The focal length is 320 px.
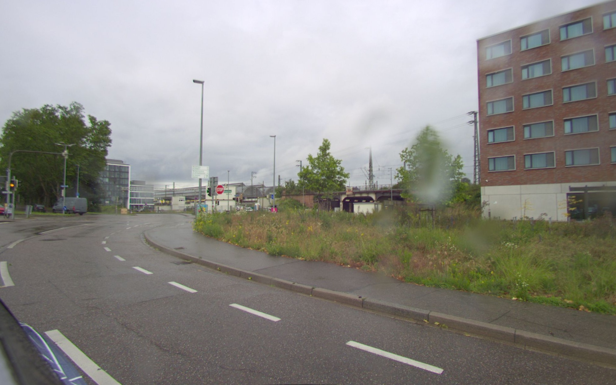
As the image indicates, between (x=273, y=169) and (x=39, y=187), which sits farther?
(x=39, y=187)

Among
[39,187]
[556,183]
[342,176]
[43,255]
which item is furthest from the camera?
[39,187]

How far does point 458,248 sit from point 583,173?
98.6ft

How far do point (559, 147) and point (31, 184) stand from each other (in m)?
103

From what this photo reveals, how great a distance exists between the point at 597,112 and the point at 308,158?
88.5 ft

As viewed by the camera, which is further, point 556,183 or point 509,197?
point 509,197

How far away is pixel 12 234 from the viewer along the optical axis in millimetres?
14636

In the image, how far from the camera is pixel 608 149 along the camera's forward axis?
93.7 ft

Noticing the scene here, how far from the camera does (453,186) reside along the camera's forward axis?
1496cm

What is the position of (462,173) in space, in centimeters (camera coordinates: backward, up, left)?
(-1587, 88, -789)

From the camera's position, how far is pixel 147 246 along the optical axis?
1095cm

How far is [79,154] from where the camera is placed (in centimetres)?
6708

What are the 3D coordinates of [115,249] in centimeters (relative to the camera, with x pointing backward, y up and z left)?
(-1014, -177, 593)

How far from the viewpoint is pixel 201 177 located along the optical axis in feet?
63.6

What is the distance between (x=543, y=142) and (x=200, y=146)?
1276 inches

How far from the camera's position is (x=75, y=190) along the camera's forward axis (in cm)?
6664

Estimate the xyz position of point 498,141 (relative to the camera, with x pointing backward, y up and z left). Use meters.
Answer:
(-34.36, 5.19, -20.91)

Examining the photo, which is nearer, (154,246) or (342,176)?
(154,246)

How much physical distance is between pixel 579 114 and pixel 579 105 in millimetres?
824

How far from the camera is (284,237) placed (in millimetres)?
10143

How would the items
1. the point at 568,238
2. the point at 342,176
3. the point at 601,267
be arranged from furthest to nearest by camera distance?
the point at 342,176 → the point at 568,238 → the point at 601,267

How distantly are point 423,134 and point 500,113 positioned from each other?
23386 millimetres

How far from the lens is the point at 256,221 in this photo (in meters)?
15.9
